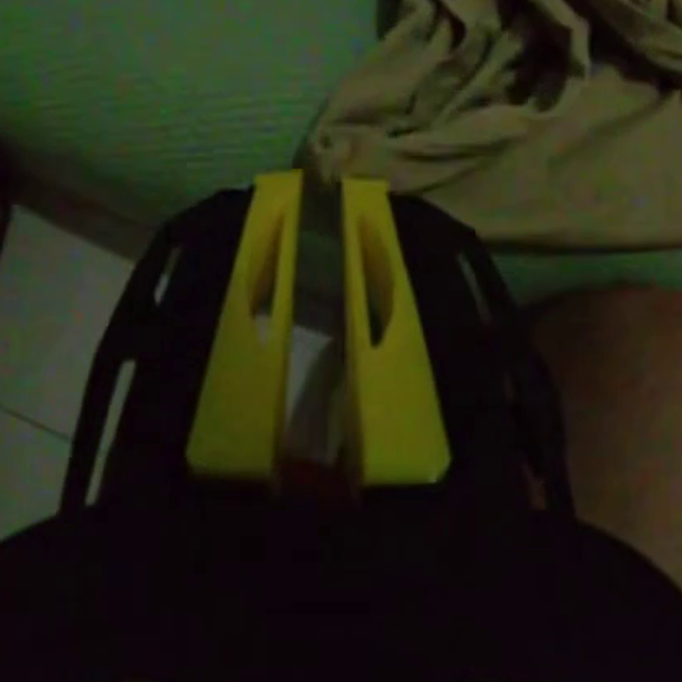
From the lens, the surface at [253, 33] is about twenty-four centimetres away.
The camera sees the surface at [59, 402] at a depth of sixty-eight centimetres.
The distance between the lens and the surface at [35, 236] is sixty-seven centimetres.
The distance from the camera to the surface at [13, 107] comes out to twenty-four centimetres.
The z-distance from the camera to the surface at [77, 318] is sixty-nine centimetres.
Comparing the surface at [159, 135] with the surface at [28, 415], the object at greater depth is the surface at [28, 415].
A string stretched from the surface at [159, 135] to the surface at [59, 402] would measure sixty centimetres.
